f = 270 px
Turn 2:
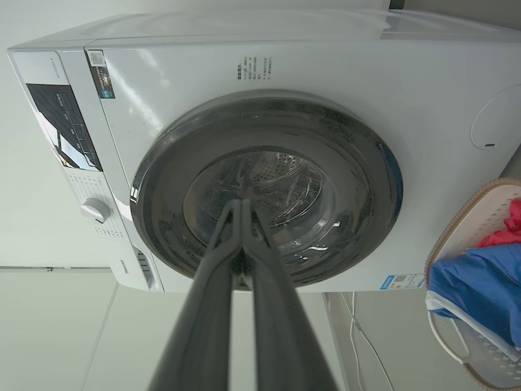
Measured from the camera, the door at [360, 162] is 16.7 inches away.
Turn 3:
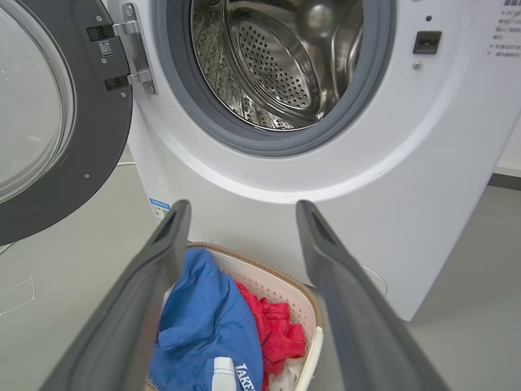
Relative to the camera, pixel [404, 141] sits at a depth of 13.5 inches.
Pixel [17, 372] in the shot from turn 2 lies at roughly 43.0 inches from the camera.
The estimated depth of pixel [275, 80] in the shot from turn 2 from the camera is 14.7 inches.
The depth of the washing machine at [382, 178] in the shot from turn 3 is 14.4 inches.
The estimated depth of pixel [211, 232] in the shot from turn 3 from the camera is 24.2 inches.
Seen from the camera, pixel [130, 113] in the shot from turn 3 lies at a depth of 17.6 inches.
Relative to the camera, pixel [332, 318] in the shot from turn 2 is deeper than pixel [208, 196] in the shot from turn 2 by 35.6 inches.
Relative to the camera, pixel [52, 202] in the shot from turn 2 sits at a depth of 48.0 inches.
